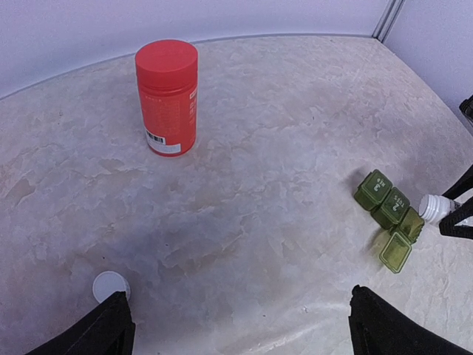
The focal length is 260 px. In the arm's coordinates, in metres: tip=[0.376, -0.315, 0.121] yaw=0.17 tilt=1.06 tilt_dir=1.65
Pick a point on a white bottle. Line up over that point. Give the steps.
White bottle: pixel (434, 207)
Where the gripper would land: (218, 320)
Gap right in the image ≈ 0.206 m
Gap up in the image ≈ 0.078 m
Image right, in the arm's axes = (cos(yaw), sin(yaw)) = (cos(0.17), sin(0.17)) = (0.986, 0.169)
Image up, in the arm's axes = (-sin(yaw), cos(yaw)) = (-0.169, 0.986)
Move = gap right · image right + gap up · image up = 0.206 · (0.986, 0.169) + 0.078 · (-0.169, 0.986) = (0.190, 0.112) m
Target = tip + move = (0.376, -0.315) + (0.190, 0.112) = (0.566, -0.203) m
Distance to move = √(0.190² + 0.112²) = 0.221 m
Already lined up (within 0.02 m)? 0.221 ≥ 0.02, so no
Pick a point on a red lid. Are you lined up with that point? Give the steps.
Red lid: pixel (166, 63)
Where the gripper would land: (218, 320)
Gap right in the image ≈ -0.053 m
Gap up in the image ≈ 0.163 m
Image right, in the arm's axes = (cos(yaw), sin(yaw)) = (cos(0.17), sin(0.17)) = (0.986, 0.169)
Image up, in the arm's axes = (-sin(yaw), cos(yaw)) = (-0.169, 0.986)
Move = gap right · image right + gap up · image up = -0.053 · (0.986, 0.169) + 0.163 · (-0.169, 0.986) = (-0.080, 0.152) m
Target = tip + move = (0.376, -0.315) + (-0.080, 0.152) = (0.296, -0.163) m
Distance to move = √((-0.080)² + 0.152²) = 0.172 m
Lined up (within 0.02 m)? 0.172 ≥ 0.02, so no
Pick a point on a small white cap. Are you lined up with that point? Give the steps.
Small white cap: pixel (109, 282)
Where the gripper would land: (218, 320)
Gap right in the image ≈ -0.089 m
Gap up in the image ≈ 0.021 m
Image right, in the arm's axes = (cos(yaw), sin(yaw)) = (cos(0.17), sin(0.17)) = (0.986, 0.169)
Image up, in the arm's axes = (-sin(yaw), cos(yaw)) = (-0.169, 0.986)
Move = gap right · image right + gap up · image up = -0.089 · (0.986, 0.169) + 0.021 · (-0.169, 0.986) = (-0.091, 0.006) m
Target = tip + move = (0.376, -0.315) + (-0.091, 0.006) = (0.285, -0.309) m
Distance to move = √((-0.091)² + 0.006²) = 0.091 m
Lined up (within 0.02 m)? 0.091 ≥ 0.02, so no
